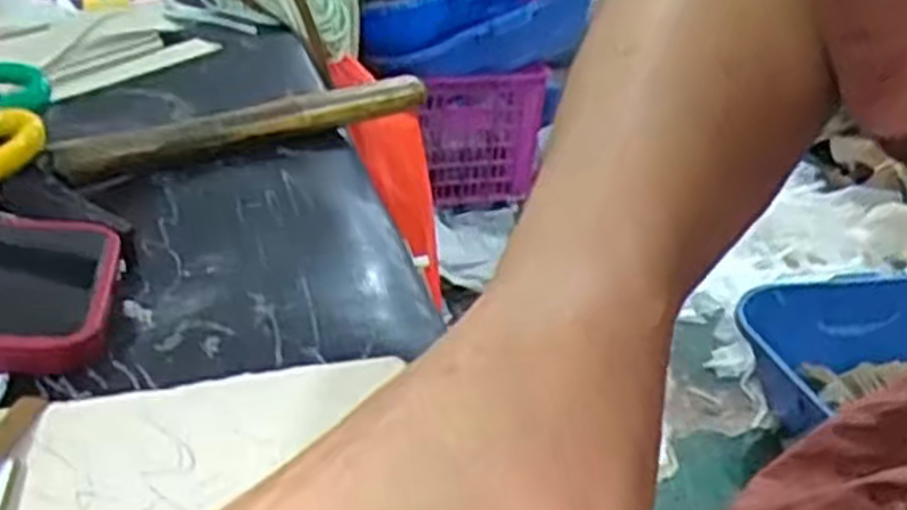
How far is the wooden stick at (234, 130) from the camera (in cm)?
49.2
